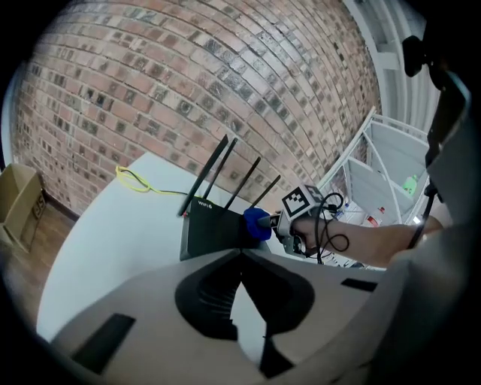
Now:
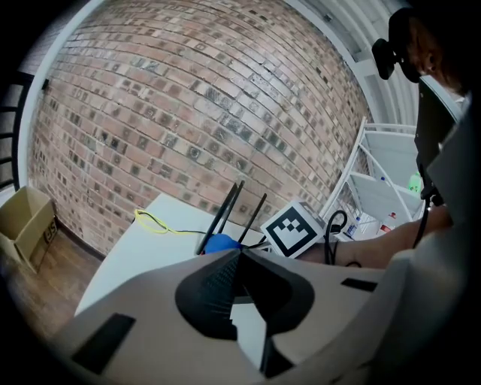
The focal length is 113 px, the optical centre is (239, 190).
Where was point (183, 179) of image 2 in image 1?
[170, 137]
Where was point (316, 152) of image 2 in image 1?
[319, 127]
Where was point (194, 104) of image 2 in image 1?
[190, 55]
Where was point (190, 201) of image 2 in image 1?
[178, 162]
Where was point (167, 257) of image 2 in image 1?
[146, 217]
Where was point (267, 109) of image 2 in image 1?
[272, 70]
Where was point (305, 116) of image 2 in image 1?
[313, 87]
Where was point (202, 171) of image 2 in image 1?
[193, 128]
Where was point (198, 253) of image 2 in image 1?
[180, 214]
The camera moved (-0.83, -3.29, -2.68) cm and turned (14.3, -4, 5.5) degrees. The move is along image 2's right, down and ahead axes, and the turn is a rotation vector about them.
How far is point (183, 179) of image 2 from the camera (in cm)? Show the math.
Same point in image 1: (170, 137)
Lens distortion: too large to triangulate
Depth ≈ 45.2 cm
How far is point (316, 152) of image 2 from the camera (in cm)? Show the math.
Same point in image 1: (319, 127)
Lens distortion: too large to triangulate
Depth ≈ 59.2 cm
